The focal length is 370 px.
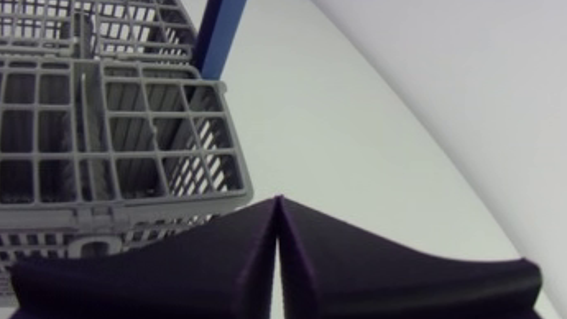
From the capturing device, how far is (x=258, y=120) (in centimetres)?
35.6

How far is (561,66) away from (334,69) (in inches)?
11.94

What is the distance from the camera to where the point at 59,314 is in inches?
1.63

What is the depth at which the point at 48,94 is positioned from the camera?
0.118m

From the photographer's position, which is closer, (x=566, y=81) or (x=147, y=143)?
(x=147, y=143)

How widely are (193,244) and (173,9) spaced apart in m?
0.157

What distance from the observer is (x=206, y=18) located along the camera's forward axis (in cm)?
14.8

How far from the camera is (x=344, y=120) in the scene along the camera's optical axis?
423 millimetres

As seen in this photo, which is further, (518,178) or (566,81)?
(518,178)

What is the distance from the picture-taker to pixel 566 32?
0.335 metres

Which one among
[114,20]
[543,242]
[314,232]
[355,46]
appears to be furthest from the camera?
[355,46]

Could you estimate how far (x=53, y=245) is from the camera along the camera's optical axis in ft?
0.353

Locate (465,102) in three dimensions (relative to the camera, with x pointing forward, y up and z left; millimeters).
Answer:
(462, 71, -249)

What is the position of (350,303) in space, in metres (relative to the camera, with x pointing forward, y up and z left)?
(0.040, -0.017, -0.008)

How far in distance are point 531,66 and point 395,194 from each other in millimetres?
241

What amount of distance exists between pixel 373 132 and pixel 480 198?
193 millimetres

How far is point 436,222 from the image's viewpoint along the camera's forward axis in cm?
38.4

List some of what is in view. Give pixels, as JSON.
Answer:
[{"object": "basket", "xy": [2, 143]}]
